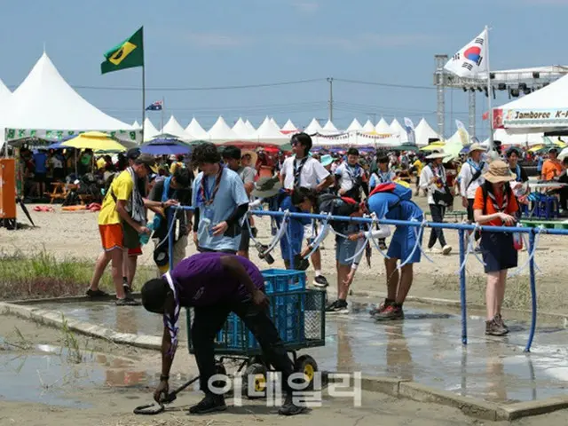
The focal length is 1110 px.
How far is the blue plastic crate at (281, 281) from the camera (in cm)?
890.6
